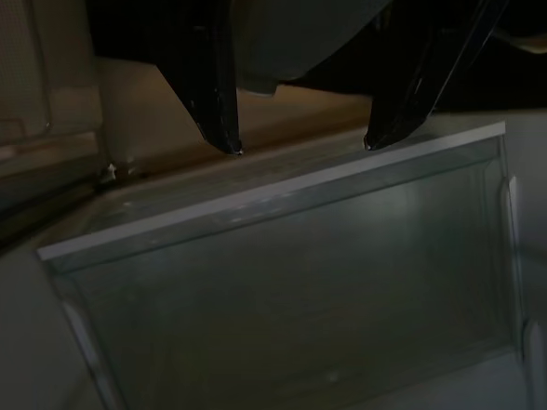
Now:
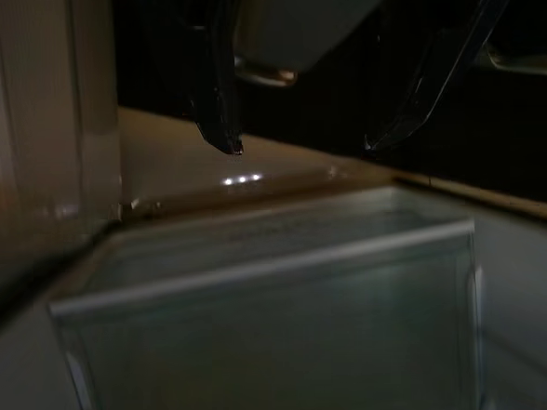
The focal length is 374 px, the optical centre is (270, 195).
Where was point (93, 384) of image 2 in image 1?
[97, 337]
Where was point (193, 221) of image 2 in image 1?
[192, 173]
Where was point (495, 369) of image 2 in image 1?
[537, 287]
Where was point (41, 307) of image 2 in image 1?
[28, 250]
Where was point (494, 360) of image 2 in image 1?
[536, 276]
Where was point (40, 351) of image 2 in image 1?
[31, 297]
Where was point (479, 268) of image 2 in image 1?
[513, 177]
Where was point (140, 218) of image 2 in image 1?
[137, 177]
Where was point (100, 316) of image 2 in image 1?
[96, 260]
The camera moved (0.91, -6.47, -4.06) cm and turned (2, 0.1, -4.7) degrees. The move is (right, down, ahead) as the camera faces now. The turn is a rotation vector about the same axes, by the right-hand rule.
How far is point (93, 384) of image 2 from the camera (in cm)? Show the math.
Same point in image 1: (97, 337)
Lens distortion: small
Corrected for the turn = (97, 337) rotated by (-2, -0.1, 4.7) degrees = (82, 337)
Shift in y = 337 − 384 = -47 px
Pixels from centre = 337 − 195 = 142 px
Depth = (focal length × move down − pixels from centre × move ahead) / shift = (374 × (-6.47) − 142 × (-4.06)) / (-47) = (-2419.78 − (-576.52)) / (-47) = -1843.26 / (-47) = 39.2 cm
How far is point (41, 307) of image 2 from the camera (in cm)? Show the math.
Same point in image 1: (28, 250)
Lens distortion: small
Corrected for the turn = (28, 250) rotated by (-2, -0.1, 4.7) degrees = (22, 243)
Shift in y = 243 − 307 = -64 px
Pixels from centre = 243 − 195 = 48 px
Depth = (focal length × move down − pixels from centre × move ahead) / shift = (374 × (-6.47) − 48 × (-4.06)) / (-64) = (-2419.78 − (-194.88)) / (-64) = -2224.9 / (-64) = 34.8 cm
